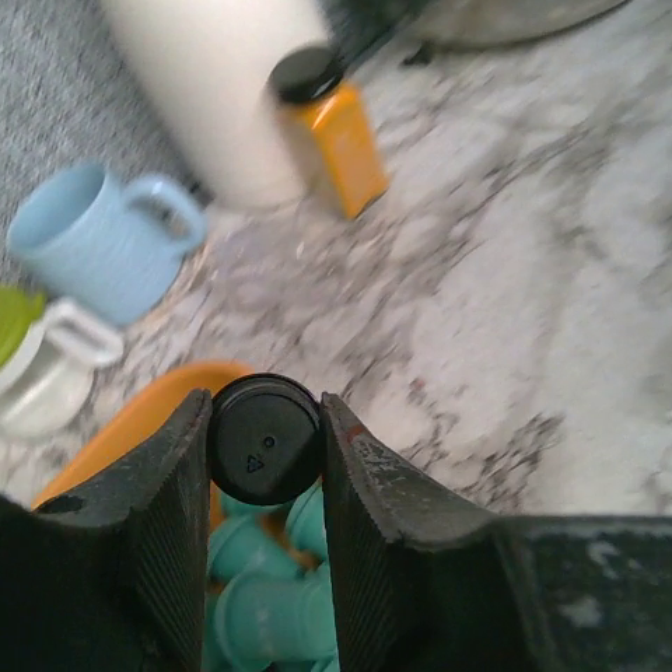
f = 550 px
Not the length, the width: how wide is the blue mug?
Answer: Maybe 0.120 metres.
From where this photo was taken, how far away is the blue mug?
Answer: I'd say 0.353 metres.
